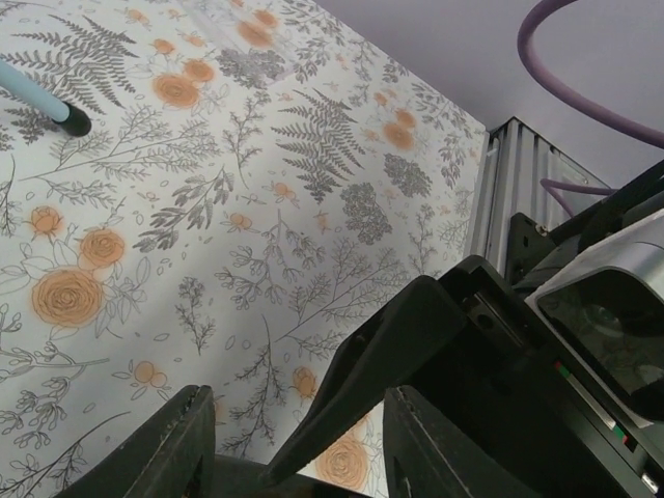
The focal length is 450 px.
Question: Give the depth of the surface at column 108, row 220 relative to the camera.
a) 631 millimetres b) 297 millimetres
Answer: b

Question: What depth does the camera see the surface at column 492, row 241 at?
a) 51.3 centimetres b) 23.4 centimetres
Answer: a

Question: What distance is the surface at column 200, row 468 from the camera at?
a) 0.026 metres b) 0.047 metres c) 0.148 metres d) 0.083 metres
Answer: d

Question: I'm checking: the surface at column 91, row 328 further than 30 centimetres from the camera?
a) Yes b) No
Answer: b

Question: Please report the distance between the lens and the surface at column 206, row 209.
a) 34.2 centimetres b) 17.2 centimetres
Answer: a

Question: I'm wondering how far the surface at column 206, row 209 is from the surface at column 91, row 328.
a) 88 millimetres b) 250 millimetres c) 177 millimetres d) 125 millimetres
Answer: d

